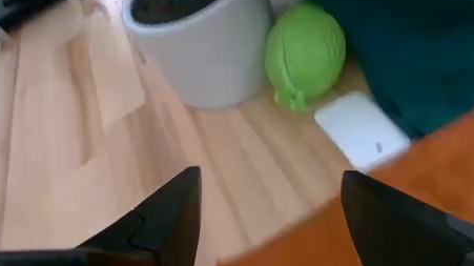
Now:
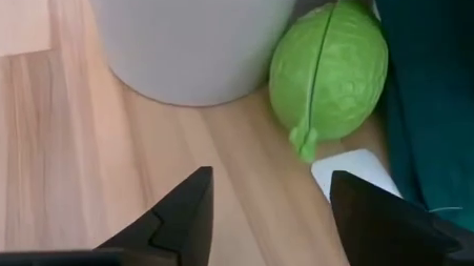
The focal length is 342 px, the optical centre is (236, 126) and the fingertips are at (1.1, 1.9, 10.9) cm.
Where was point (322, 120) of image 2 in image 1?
[302, 82]
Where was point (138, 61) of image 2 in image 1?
[189, 89]
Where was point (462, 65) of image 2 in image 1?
[381, 10]
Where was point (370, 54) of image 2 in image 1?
[318, 29]
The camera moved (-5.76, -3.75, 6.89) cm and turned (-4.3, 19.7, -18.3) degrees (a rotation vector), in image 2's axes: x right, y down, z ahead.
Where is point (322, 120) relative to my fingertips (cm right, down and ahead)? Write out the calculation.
Match in image 1: (302, 82)
Lens distortion: small
Corrected for the turn = (302, 82) rotated by (4.3, -19.7, 18.3) degrees = (200, 61)
Shift in x = 200 - 322 = -122 px
Pixels from centre = 200 - 236 = -36 px
Depth = (focal length * move right - pixels from centre * move ahead) / shift = (342 * (-5.76) - (-36) * 6.89) / (-122) = (-1969.92 - (-248.04)) / (-122) = -1721.88 / (-122) = 14.1 cm
Right of the camera = (x - centre x) * depth / focal length = (322 - 236) * 14.1 / 342 = 3.5 cm
Down from the camera = (y - centre y) * depth / focal length = (120 - 126) * 14.1 / 342 = -0.2 cm
Offset = (right, down, depth) - fingertips = (3.5, -0.2, 14.1) - (1.1, 1.9, 10.9) = (2.4, -2.1, 3.2) cm
Between the fingers? no
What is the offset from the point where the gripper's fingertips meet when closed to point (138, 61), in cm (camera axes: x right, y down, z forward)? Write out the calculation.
Match in image 1: (189, 89)
Lens distortion: small
Corrected for the turn = (189, 89) rotated by (4.3, -19.7, 18.3) degrees = (80, 23)
Shift in x = 80 - 138 = -58 px
Pixels from centre = 80 - 236 = -156 px
Depth = (focal length * move right - pixels from centre * move ahead) / shift = (342 * (-5.76) - (-156) * 6.89) / (-58) = (-1969.92 - (-1074.84)) / (-58) = -895.08 / (-58) = 15.4 cm
Right of the camera = (x - centre x) * depth / focal length = (138 - 236) * 15.4 / 342 = -4.4 cm
Down from the camera = (y - centre y) * depth / focal length = (61 - 126) * 15.4 / 342 = -2.9 cm
Offset = (right, down, depth) - fingertips = (-4.4, -2.9, 15.4) - (1.1, 1.9, 10.9) = (-5.5, -4.8, 4.5) cm
Between the fingers? no
